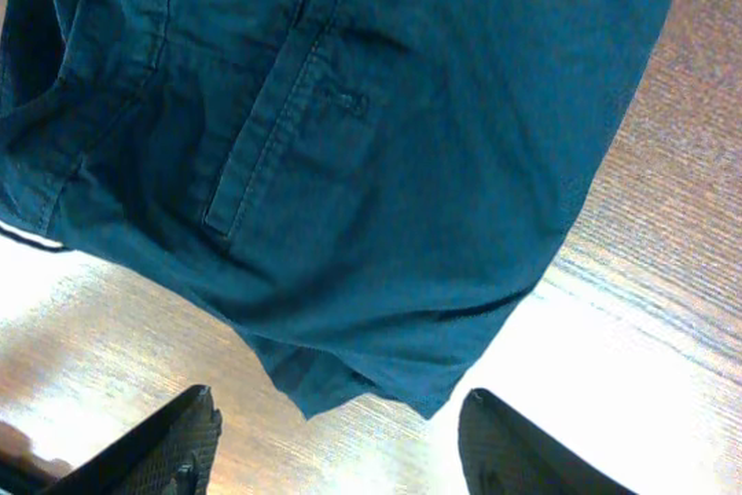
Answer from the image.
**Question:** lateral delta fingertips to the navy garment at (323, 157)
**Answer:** Probably 0.6 cm left.

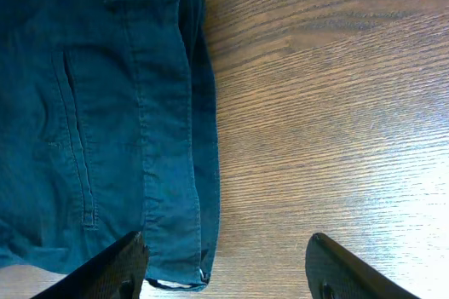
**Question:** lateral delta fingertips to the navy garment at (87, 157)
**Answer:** Probably 11.0 cm left.

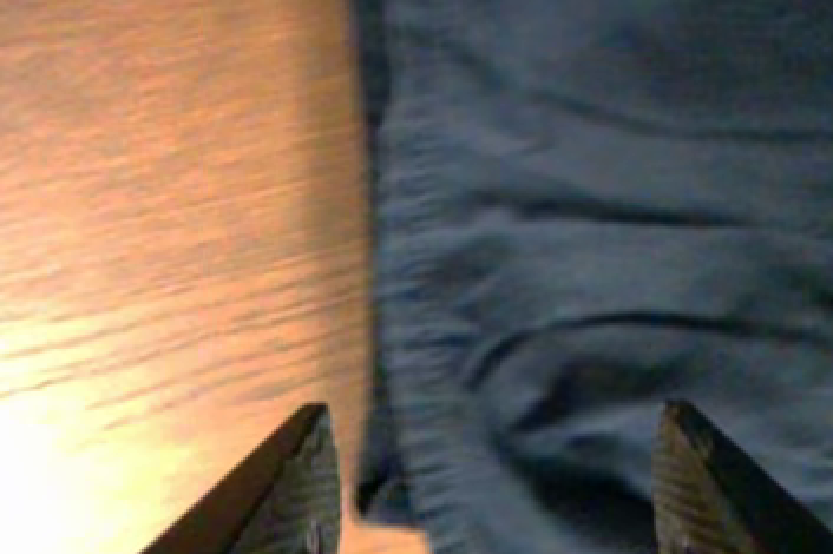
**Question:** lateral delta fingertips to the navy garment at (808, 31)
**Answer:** Probably 7.7 cm right.

